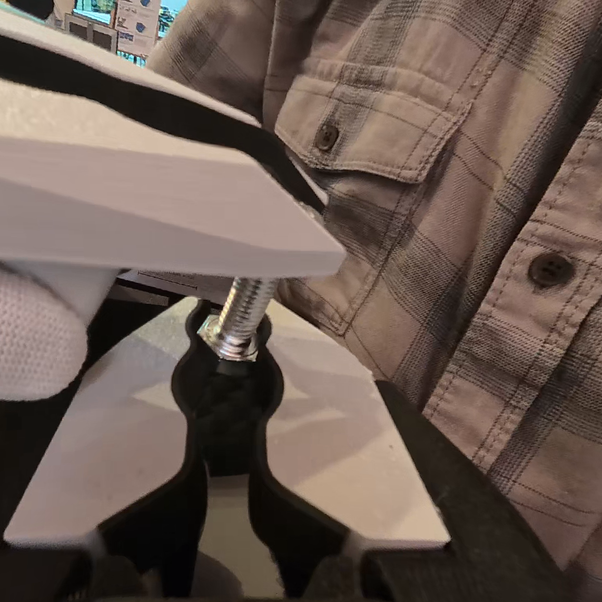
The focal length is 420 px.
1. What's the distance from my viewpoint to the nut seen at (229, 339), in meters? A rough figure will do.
0.10 meters
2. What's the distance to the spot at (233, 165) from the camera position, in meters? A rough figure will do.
0.06 meters
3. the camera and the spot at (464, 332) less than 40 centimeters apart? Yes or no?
yes
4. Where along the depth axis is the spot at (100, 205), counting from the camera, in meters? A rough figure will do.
0.05 meters
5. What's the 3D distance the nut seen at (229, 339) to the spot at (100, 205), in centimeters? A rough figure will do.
6 centimeters
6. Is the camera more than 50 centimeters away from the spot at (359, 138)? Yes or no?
no
